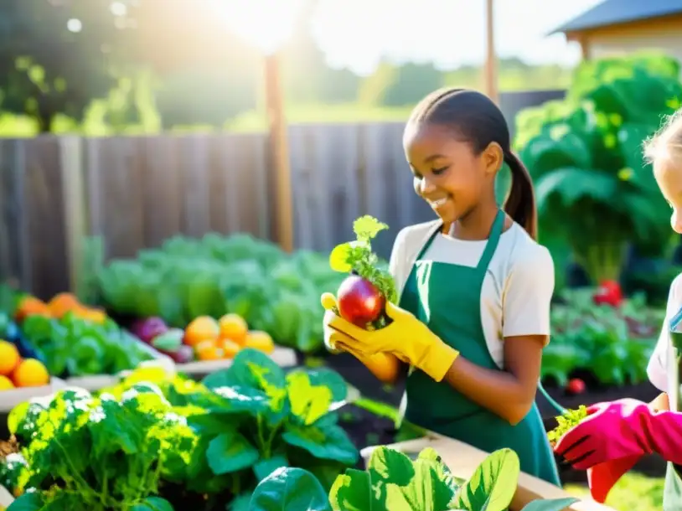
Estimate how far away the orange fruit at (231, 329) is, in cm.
533.2
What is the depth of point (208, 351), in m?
5.082
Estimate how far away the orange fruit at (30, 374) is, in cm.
416.4
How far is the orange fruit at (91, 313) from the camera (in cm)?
569.9
